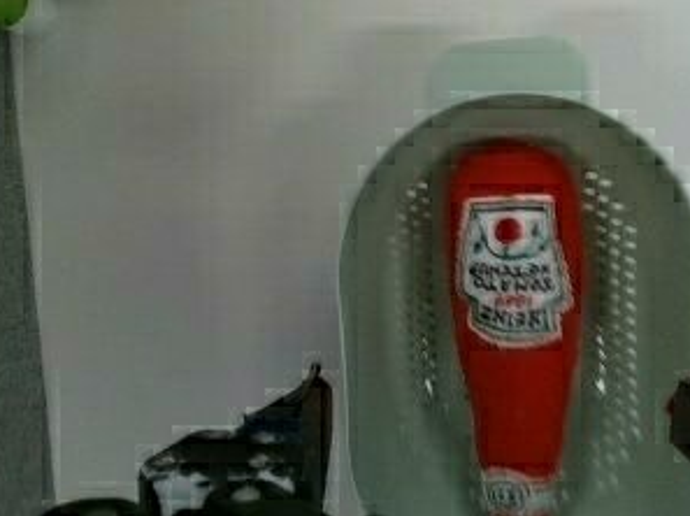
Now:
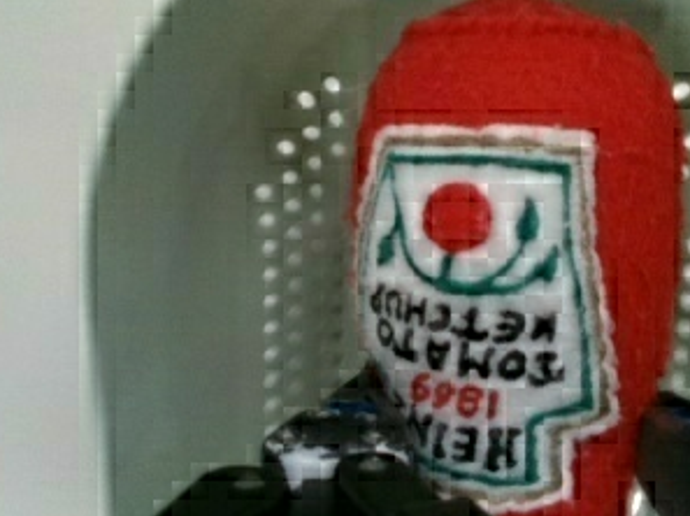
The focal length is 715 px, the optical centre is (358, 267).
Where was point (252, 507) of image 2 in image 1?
on the gripper
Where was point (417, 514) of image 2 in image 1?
on the gripper
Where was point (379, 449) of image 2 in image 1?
on the gripper
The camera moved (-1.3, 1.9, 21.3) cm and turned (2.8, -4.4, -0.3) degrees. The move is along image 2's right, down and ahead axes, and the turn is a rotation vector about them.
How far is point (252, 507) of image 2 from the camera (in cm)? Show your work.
In image 1: it moves with the camera, so can't triangulate
Depth ≈ 9.8 cm
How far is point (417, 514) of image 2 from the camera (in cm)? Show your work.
In image 1: it moves with the camera, so can't triangulate
Depth ≈ 8.8 cm
